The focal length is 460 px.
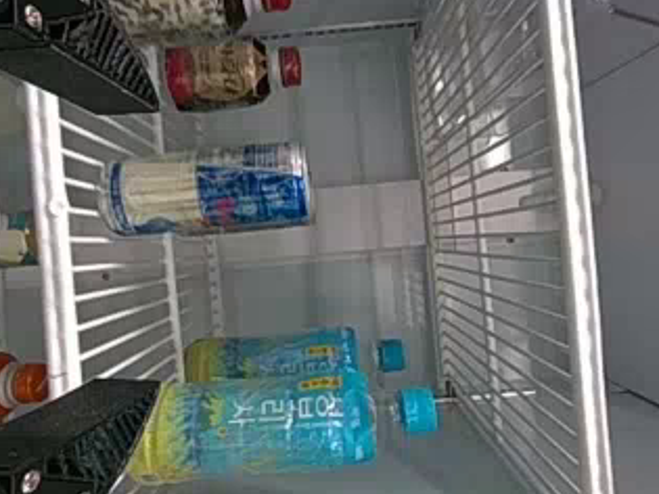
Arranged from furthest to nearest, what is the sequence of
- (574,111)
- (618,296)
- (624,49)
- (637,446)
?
(618,296)
(637,446)
(624,49)
(574,111)

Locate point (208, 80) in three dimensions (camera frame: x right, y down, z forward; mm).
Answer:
(-114, -156, 423)

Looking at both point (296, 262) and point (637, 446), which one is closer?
point (637, 446)

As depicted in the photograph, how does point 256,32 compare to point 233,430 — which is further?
point 256,32

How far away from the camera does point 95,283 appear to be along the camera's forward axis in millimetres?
587

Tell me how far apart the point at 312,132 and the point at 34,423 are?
51.4 cm

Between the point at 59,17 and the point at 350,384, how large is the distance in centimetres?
25.9

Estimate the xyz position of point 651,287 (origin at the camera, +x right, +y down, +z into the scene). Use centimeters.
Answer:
(33.3, 4.2, 46.9)

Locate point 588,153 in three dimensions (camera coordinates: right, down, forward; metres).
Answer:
(0.312, -0.112, 0.547)

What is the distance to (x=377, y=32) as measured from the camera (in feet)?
1.860

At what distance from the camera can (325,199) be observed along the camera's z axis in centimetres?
57.8

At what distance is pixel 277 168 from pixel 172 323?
0.657 ft

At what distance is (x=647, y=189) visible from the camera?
0.460 metres

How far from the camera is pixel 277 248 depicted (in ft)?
1.911

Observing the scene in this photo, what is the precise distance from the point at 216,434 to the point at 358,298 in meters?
0.335

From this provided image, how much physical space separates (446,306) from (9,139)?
59.2 centimetres

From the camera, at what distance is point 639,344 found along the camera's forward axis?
49.6 centimetres

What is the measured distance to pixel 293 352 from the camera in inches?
16.39

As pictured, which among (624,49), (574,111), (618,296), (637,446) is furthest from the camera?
(618,296)

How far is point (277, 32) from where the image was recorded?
54.8cm

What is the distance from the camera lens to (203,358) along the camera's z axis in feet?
1.361

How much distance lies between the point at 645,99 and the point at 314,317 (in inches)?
17.21

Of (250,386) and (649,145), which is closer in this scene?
(250,386)
